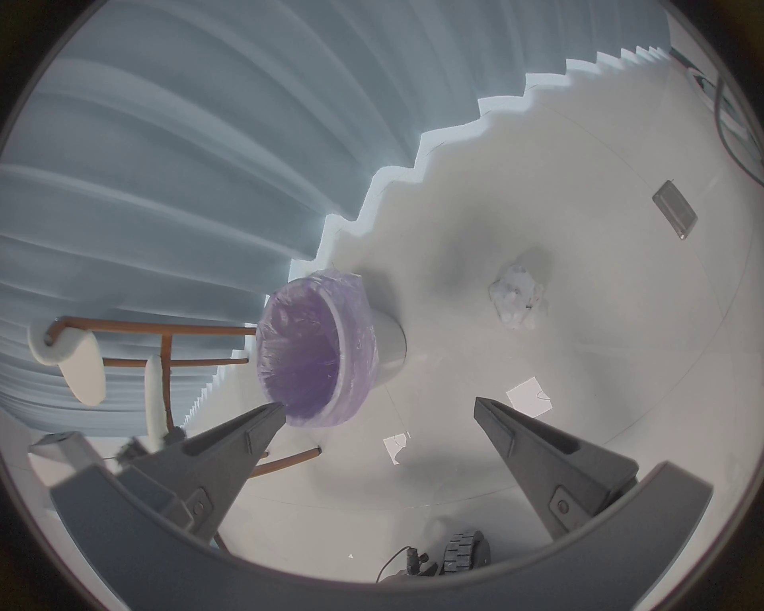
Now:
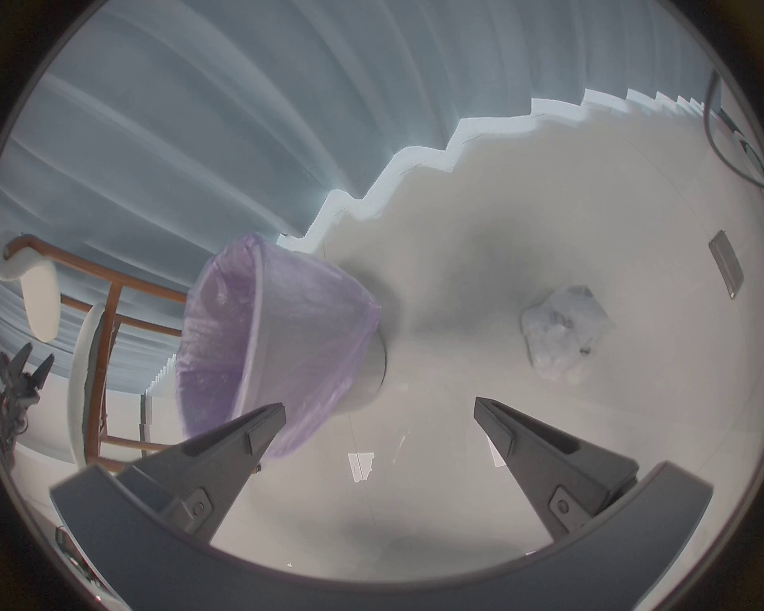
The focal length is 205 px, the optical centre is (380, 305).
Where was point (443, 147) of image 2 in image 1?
[411, 164]
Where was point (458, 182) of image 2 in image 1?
[429, 192]
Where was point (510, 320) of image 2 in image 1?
[483, 293]
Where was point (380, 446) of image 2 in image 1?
[413, 406]
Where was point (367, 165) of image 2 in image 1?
[354, 192]
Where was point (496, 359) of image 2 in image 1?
[478, 322]
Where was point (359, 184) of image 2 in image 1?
[349, 208]
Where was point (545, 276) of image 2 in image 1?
[503, 257]
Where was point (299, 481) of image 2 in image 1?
[356, 450]
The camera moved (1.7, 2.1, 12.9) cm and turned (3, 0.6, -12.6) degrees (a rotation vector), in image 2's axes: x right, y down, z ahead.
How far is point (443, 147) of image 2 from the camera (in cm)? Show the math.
Same point in image 1: (411, 164)
Lens distortion: too large to triangulate
Depth ≈ 36.9 cm
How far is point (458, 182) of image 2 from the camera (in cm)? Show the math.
Same point in image 1: (429, 192)
Lens distortion: too large to triangulate
Depth ≈ 37.1 cm
